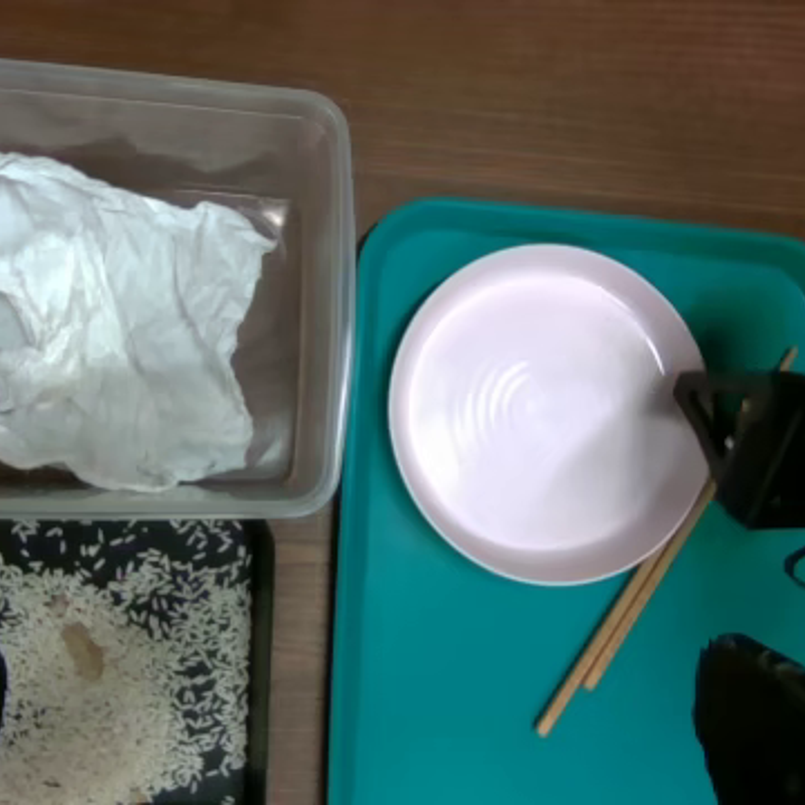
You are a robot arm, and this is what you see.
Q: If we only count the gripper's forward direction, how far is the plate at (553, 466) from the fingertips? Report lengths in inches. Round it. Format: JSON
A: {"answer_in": 11}
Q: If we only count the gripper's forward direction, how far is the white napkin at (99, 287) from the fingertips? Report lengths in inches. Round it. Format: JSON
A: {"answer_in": 11}
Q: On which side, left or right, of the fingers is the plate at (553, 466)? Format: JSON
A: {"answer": "right"}
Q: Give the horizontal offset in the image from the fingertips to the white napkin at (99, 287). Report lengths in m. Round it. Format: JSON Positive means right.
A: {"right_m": -0.13}
